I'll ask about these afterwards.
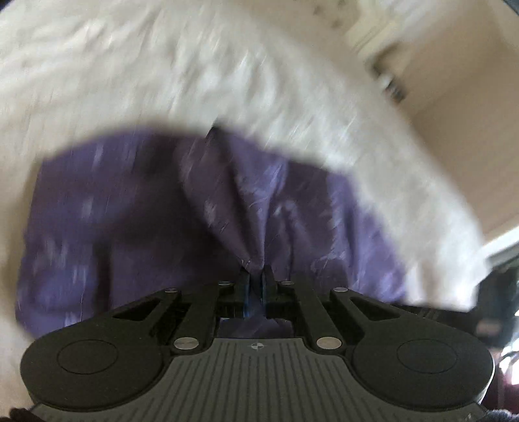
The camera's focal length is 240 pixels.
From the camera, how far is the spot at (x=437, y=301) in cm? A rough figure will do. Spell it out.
thirty-five centimetres
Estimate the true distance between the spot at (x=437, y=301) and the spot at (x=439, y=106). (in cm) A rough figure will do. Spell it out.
one hundred seventy-five centimetres
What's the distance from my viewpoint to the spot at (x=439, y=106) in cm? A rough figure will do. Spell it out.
one hundred thirty-three centimetres
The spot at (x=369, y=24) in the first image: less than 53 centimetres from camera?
no
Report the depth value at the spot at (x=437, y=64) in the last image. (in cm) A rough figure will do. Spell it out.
one hundred fourteen centimetres
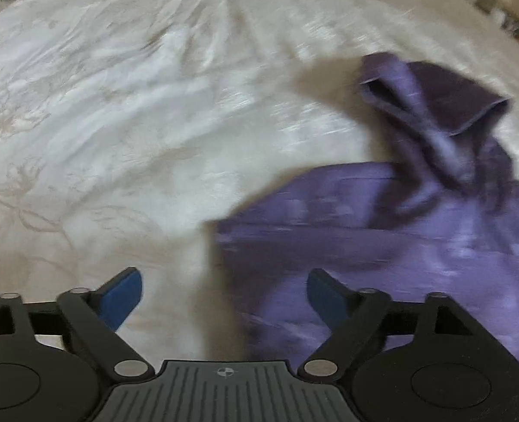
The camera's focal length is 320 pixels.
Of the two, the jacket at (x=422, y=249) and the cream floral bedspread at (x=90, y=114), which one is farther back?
the cream floral bedspread
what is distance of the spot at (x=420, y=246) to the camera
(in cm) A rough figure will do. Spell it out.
twenty-one centimetres
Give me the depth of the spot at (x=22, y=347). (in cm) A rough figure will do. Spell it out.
five centimetres
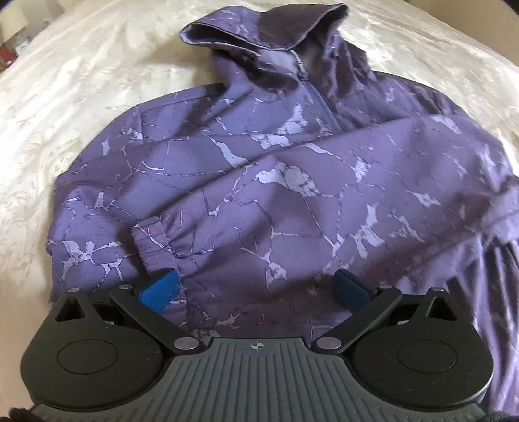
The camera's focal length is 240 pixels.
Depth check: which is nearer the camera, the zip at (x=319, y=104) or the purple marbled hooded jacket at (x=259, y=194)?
the purple marbled hooded jacket
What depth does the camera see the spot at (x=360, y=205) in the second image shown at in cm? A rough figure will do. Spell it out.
twenty-four centimetres
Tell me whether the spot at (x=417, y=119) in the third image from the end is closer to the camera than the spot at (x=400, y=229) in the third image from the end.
no
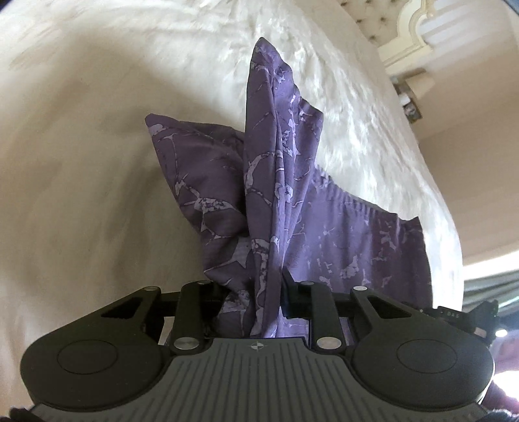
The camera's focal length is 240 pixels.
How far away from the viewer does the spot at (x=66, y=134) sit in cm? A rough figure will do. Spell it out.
fifteen centimetres
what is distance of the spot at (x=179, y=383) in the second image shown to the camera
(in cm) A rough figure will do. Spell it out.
six centimetres
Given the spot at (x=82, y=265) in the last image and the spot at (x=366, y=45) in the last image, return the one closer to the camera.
the spot at (x=82, y=265) in the last image
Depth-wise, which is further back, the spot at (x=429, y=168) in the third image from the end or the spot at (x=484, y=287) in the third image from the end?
the spot at (x=429, y=168) in the third image from the end
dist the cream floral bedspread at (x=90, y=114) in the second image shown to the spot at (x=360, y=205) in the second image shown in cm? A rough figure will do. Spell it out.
twenty-five centimetres
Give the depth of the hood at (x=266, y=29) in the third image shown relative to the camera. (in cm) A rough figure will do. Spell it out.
twenty-nine centimetres
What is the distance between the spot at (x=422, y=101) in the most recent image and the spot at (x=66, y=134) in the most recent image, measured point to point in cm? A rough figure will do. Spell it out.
two hundred fifteen centimetres
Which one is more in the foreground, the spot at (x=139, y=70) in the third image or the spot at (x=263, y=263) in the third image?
the spot at (x=263, y=263) in the third image
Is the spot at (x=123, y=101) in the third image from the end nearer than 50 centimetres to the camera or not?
yes
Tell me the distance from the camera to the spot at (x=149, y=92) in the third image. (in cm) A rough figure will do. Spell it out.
twenty-two centimetres
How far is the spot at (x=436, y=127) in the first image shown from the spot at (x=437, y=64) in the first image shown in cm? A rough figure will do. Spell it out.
fifty centimetres
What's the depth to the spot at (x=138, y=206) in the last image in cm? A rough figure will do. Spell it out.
eighteen centimetres
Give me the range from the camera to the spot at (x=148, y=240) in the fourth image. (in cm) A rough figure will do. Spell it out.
eighteen centimetres
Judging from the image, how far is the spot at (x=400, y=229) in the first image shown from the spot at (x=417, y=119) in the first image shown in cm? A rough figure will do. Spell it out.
one hundred seventy-two centimetres
